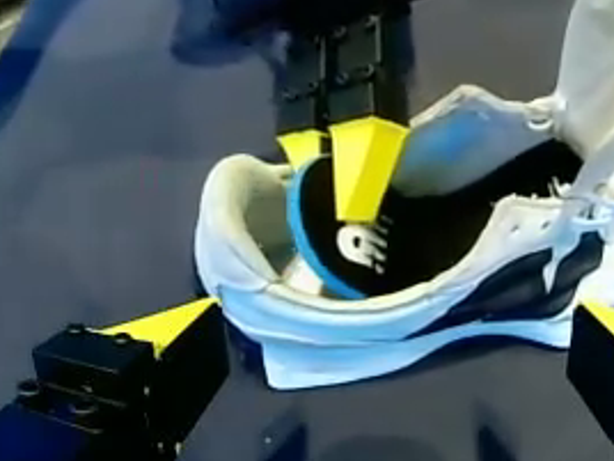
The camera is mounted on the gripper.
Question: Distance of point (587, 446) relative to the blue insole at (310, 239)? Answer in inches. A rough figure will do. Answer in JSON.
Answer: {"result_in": 7}

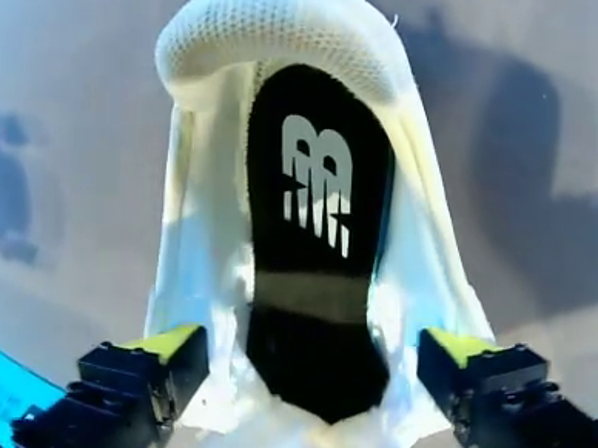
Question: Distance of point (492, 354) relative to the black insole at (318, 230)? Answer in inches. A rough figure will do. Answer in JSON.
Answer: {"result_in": 3}

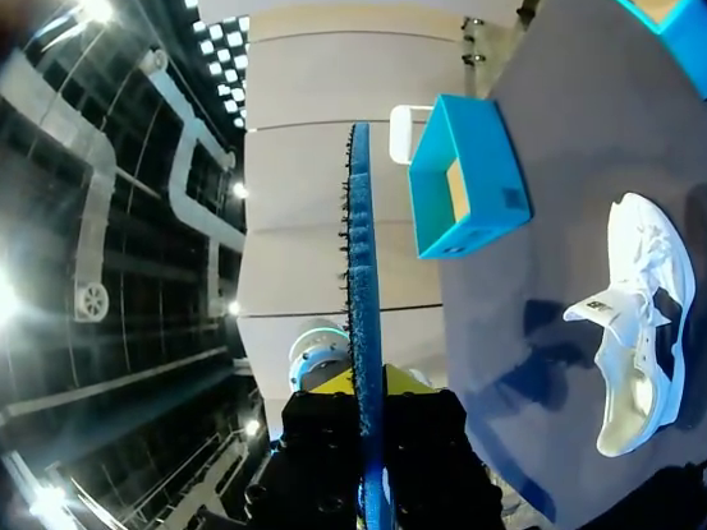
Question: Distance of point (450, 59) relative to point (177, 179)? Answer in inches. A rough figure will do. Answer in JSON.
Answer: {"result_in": 168}

